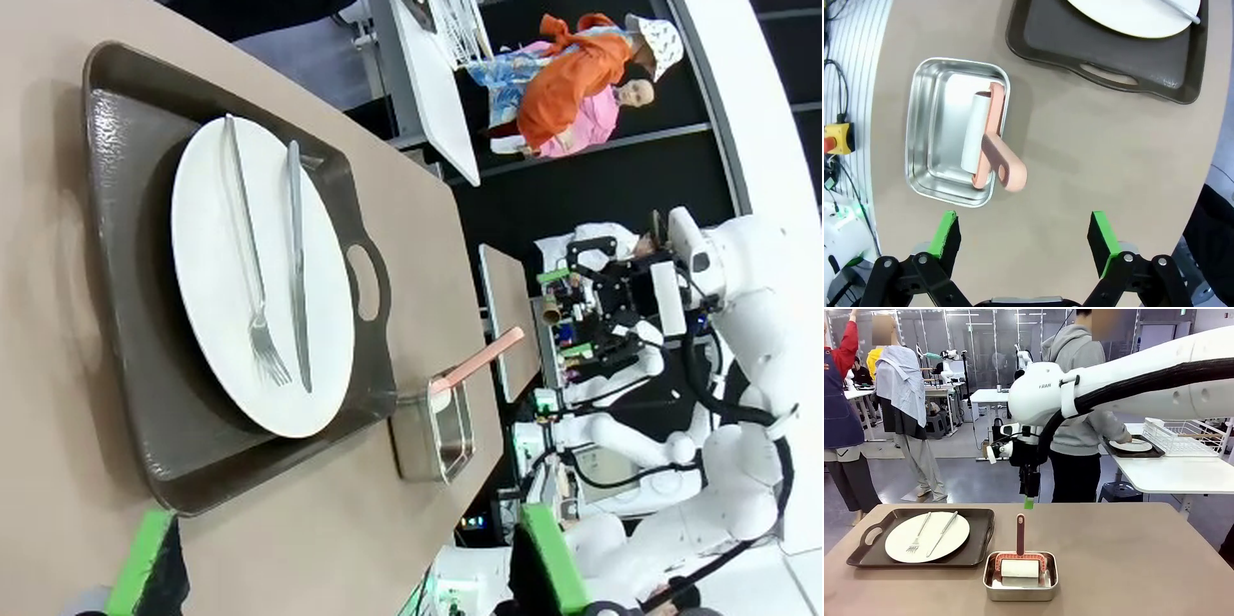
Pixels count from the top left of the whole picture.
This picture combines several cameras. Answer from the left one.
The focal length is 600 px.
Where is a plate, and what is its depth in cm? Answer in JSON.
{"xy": [202, 281], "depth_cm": 38.2}
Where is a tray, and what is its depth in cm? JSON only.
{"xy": [119, 198], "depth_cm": 34.1}
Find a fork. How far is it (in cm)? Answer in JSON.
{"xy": [264, 340], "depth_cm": 44.6}
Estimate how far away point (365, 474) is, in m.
0.608
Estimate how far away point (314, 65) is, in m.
2.872
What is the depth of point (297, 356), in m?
0.492
